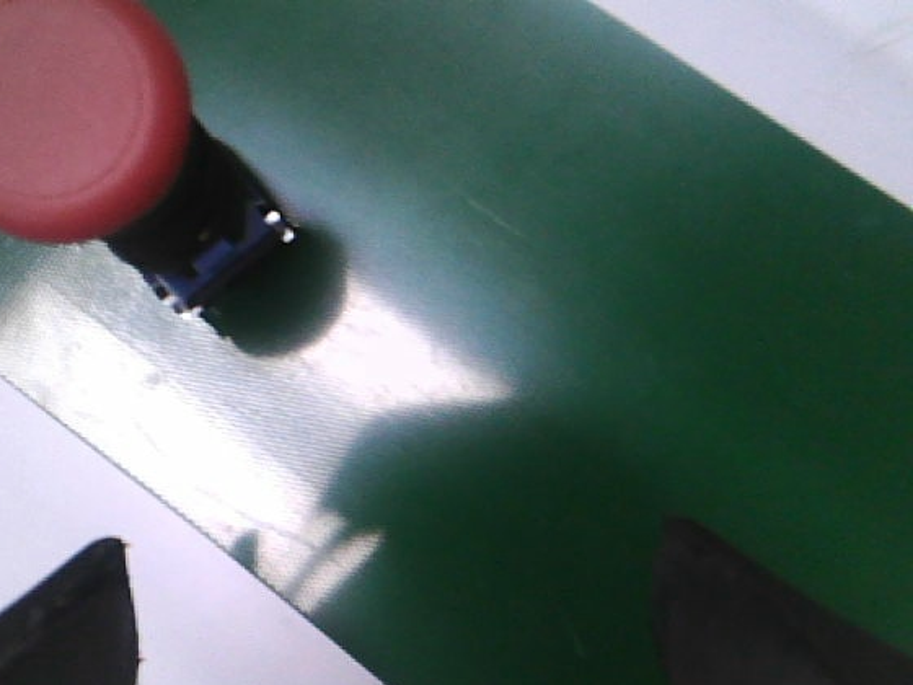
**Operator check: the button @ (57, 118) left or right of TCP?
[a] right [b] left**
[b]

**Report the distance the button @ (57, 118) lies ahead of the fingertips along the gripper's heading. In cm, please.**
0.7 cm

